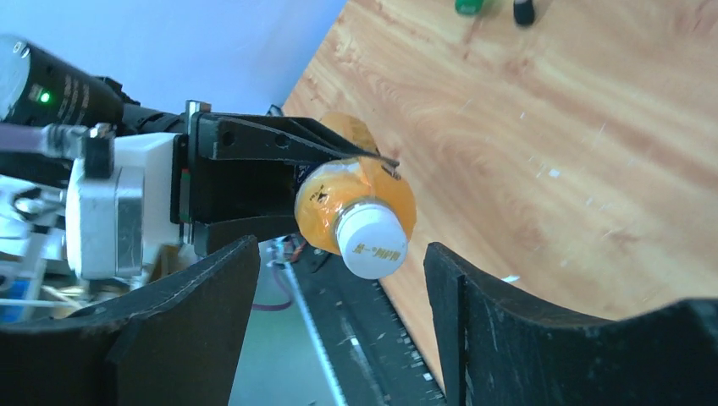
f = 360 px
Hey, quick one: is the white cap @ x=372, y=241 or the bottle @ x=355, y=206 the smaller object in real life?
The white cap

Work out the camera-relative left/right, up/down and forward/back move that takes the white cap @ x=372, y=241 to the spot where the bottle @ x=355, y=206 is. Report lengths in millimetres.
8 mm to the left / 15 mm up / 12 mm forward

